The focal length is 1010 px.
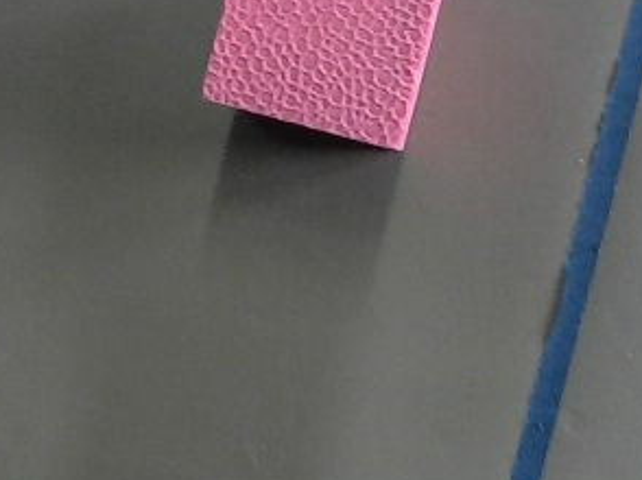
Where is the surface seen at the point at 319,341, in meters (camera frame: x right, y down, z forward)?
(0.000, 0.035, 0.358)

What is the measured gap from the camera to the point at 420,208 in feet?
1.150

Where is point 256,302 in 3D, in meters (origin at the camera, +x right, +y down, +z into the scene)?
(-0.023, 0.022, 0.359)

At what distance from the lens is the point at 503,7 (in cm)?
34.2

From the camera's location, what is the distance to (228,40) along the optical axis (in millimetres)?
291

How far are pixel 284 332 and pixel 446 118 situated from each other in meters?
0.094

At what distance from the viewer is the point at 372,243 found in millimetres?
353

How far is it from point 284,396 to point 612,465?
11.4 centimetres

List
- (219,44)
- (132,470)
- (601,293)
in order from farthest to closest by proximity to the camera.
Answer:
1. (132,470)
2. (601,293)
3. (219,44)

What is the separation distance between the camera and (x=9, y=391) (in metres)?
0.371

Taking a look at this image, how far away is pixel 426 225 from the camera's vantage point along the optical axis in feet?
1.151

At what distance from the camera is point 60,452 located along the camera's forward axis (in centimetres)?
37.1

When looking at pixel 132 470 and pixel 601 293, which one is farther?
pixel 132 470

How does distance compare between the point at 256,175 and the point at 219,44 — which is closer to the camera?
the point at 219,44

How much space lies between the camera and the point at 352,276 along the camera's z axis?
355 mm

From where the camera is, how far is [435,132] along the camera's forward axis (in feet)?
1.141

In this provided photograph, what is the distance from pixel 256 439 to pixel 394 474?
50mm

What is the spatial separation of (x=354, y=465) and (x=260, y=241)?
8.5cm

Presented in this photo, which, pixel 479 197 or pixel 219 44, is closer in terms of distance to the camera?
pixel 219 44

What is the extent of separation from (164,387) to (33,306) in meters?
0.056

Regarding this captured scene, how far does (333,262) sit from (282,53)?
9.2 cm

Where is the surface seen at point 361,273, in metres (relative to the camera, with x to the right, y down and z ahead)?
(0.014, 0.012, 0.355)

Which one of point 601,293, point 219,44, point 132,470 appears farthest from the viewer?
point 132,470
